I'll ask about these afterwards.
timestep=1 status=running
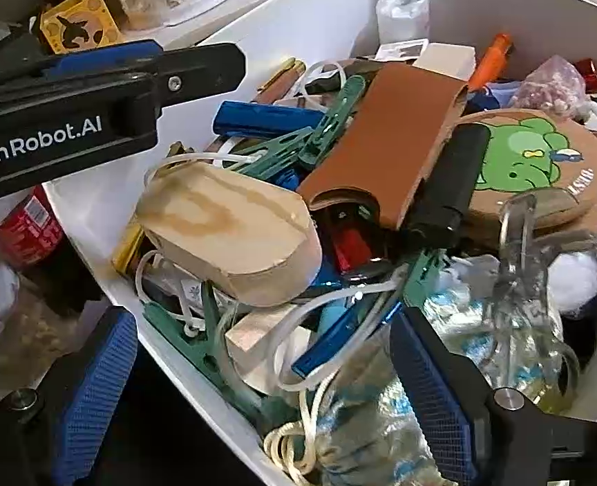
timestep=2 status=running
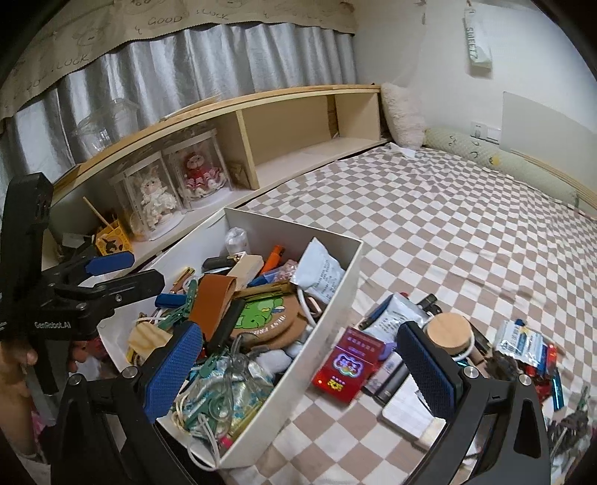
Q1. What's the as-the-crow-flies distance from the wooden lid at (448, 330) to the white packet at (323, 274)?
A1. 19.2 cm

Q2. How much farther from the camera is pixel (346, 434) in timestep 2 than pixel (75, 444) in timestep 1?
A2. 14.3 cm

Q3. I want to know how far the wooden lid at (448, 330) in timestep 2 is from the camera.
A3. 25.6 cm

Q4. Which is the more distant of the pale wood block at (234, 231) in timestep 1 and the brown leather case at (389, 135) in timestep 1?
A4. the brown leather case

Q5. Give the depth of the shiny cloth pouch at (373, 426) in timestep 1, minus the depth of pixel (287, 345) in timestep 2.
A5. -12.1 cm

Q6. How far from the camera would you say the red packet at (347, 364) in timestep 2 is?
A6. 25.6 cm

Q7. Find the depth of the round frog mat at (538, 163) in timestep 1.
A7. 17.0 cm

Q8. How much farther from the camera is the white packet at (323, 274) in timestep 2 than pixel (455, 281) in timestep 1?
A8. 14.2 cm

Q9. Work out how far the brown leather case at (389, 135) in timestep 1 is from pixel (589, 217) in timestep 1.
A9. 9.9 cm

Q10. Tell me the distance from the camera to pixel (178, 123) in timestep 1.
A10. 25.0 cm

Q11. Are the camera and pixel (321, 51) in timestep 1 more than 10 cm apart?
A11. yes

